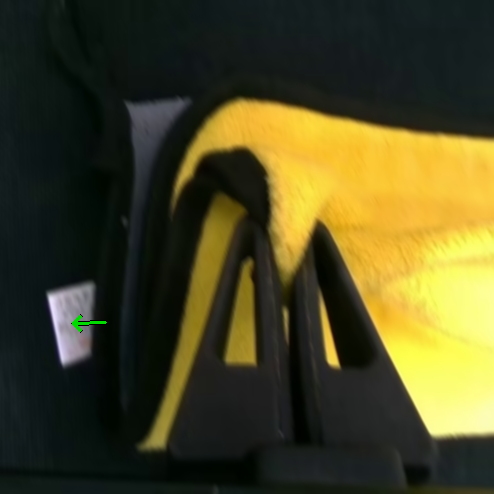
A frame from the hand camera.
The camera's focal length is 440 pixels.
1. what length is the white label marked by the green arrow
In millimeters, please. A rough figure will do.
25 millimeters
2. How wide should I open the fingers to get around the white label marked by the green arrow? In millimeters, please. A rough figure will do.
12 millimeters
